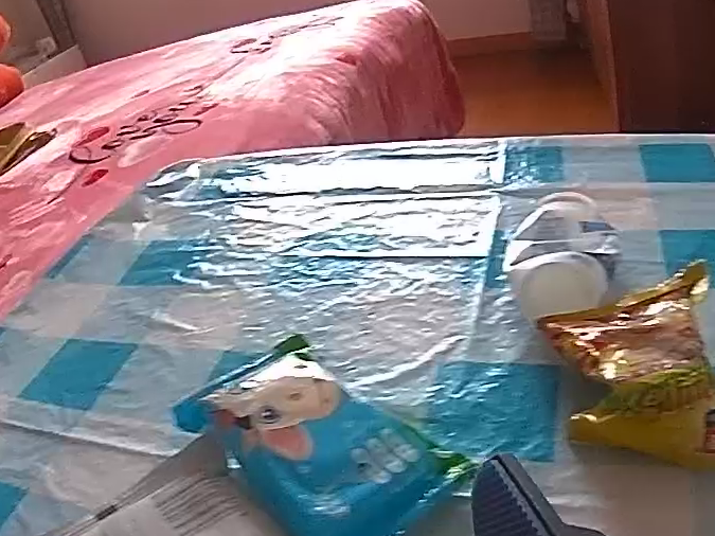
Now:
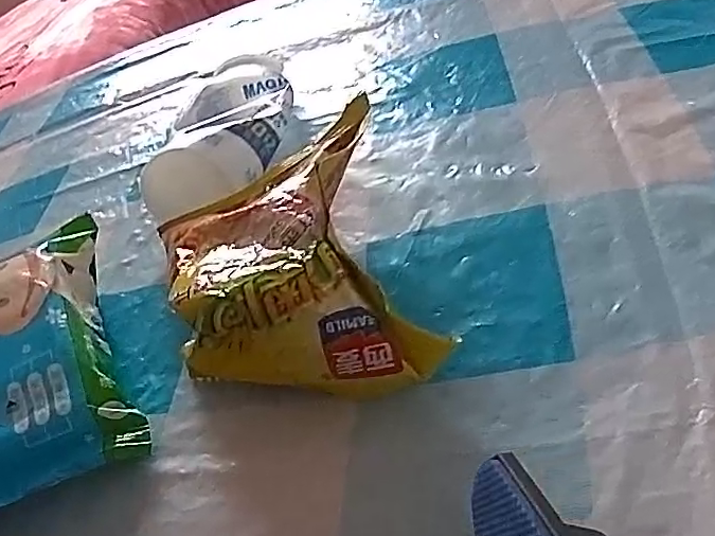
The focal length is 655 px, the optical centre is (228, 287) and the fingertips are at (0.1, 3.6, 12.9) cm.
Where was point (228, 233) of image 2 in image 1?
[633, 340]
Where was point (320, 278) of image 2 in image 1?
[709, 385]
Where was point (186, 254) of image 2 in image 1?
[595, 348]
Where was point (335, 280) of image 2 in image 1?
out of view
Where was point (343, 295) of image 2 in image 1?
out of view
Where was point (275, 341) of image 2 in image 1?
[677, 421]
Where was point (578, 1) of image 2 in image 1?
out of view
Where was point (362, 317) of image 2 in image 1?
out of view
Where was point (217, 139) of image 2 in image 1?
[586, 262]
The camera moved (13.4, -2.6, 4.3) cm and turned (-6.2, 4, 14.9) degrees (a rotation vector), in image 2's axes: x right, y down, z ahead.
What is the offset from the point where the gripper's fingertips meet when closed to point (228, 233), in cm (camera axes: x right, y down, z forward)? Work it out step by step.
In image 1: (633, 340)
Lens distortion: too large to triangulate
Depth by eye ≈ 17.7 cm
Right of the camera = (x - centre x) · depth / focal length = (228 - 228) · 17.7 / 655 = 0.0 cm
Down from the camera = (y - centre y) · depth / focal length = (233 - 287) · 17.7 / 655 = -1.5 cm
From the fingertips = (right, down, depth) - fingertips = (0.0, -1.5, 17.7) - (0.1, 3.6, 12.9) = (-0.1, -5.1, 4.8) cm
Between the fingers? no
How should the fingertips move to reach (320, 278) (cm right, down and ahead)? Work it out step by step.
In image 1: (709, 385)
Lens distortion: too large to triangulate
Depth by eye ≈ 15.0 cm
Right of the camera = (x - centre x) · depth / focal length = (320 - 228) · 15.0 / 655 = 2.1 cm
Down from the camera = (y - centre y) · depth / focal length = (278 - 287) · 15.0 / 655 = -0.2 cm
From the fingertips = (right, down, depth) - fingertips = (2.1, -0.2, 15.0) - (0.1, 3.6, 12.9) = (2.0, -3.8, 2.1) cm
Between the fingers? no
